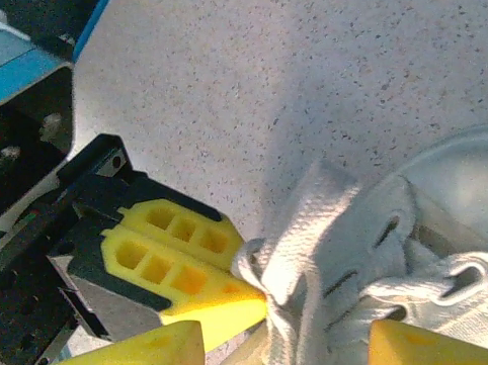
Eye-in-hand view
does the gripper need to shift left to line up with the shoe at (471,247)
No.

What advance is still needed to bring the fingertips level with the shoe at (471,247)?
0.059 meters.

